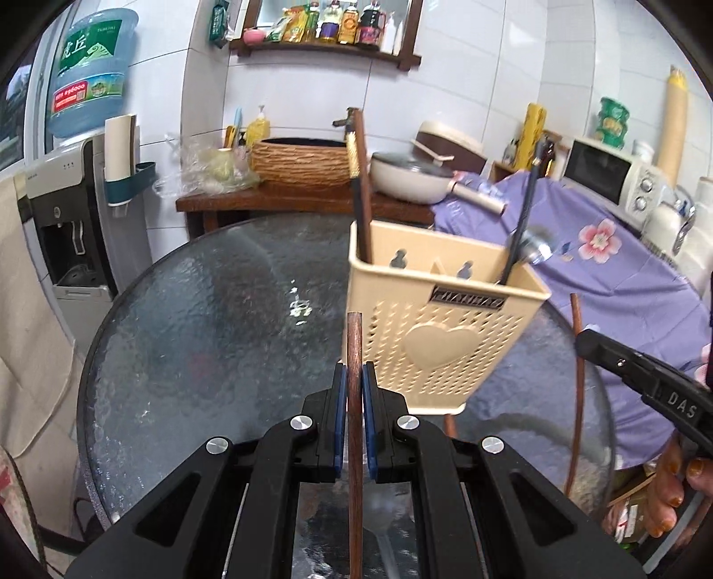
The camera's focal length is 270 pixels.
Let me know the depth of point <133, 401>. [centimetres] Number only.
19.3

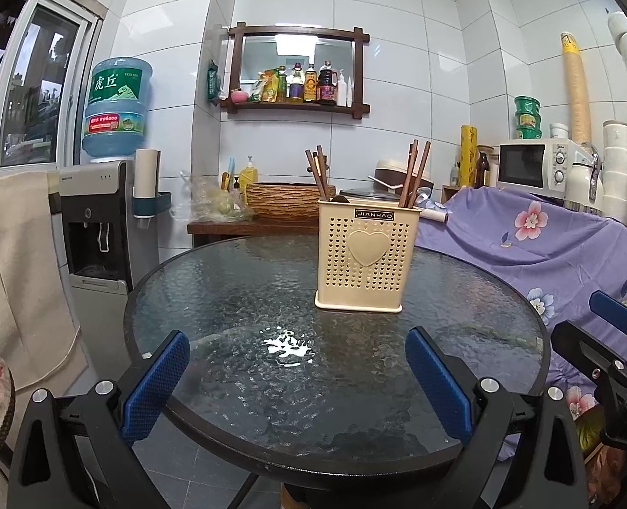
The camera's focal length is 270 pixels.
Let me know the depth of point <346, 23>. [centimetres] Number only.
113.1

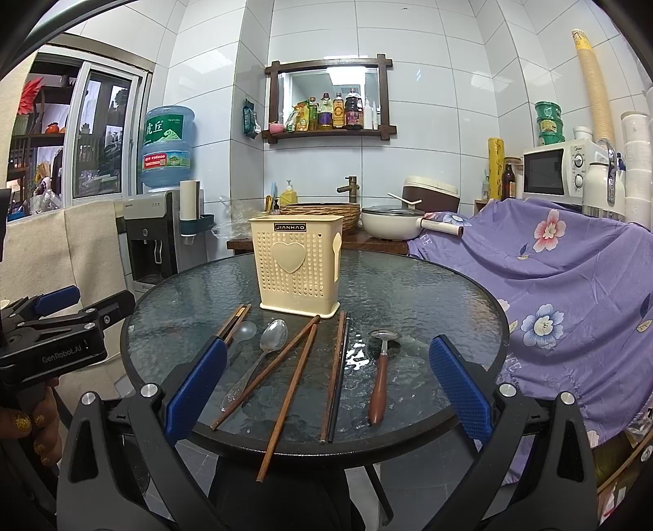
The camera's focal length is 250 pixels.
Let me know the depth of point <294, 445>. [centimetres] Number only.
16.7

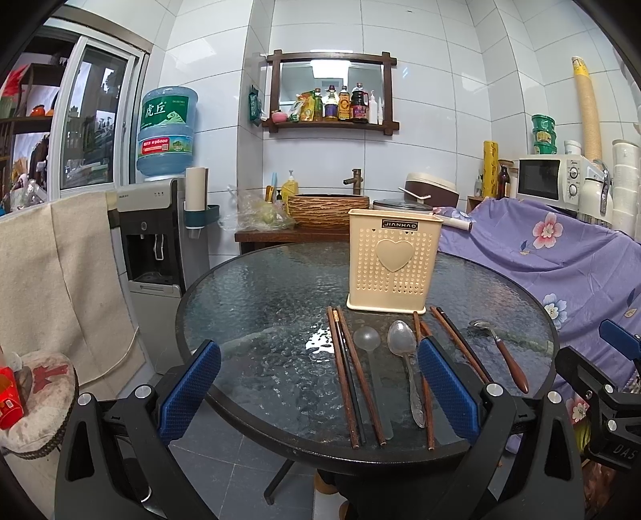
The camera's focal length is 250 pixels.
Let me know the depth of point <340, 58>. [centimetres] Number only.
104.3

